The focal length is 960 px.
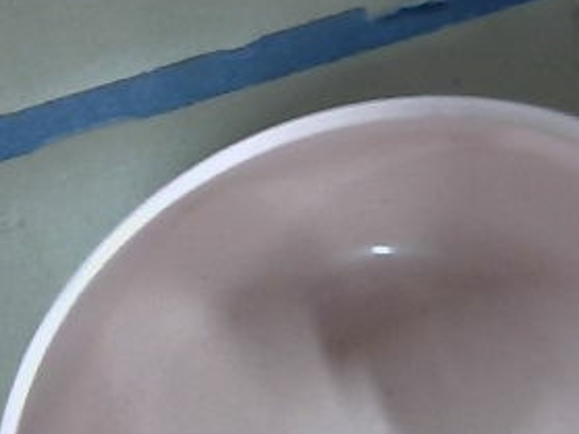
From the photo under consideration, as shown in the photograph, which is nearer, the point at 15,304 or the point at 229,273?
the point at 229,273

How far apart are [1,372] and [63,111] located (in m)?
0.07

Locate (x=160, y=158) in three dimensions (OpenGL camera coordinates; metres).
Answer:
(-0.030, 0.013, -0.224)

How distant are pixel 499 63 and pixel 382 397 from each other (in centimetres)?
8.0

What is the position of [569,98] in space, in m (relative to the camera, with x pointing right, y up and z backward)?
(0.063, 0.027, -0.215)

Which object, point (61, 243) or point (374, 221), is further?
point (61, 243)

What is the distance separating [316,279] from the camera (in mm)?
211

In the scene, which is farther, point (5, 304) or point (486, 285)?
point (5, 304)

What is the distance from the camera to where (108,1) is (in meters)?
0.22

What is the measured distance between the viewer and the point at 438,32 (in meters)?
0.21

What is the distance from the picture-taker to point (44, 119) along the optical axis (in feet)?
0.73

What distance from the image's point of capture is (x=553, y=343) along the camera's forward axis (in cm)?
21.0

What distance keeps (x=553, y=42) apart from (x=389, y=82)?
0.124 ft

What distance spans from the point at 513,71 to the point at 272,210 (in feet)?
0.21

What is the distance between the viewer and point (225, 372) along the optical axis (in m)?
0.21

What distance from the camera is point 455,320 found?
213 millimetres

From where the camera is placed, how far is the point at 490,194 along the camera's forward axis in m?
0.20

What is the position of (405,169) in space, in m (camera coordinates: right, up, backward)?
(0.024, 0.010, -0.196)

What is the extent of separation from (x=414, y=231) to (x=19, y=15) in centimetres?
10.1

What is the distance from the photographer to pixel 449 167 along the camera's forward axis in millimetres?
194

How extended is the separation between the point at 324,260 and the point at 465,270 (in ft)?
0.10
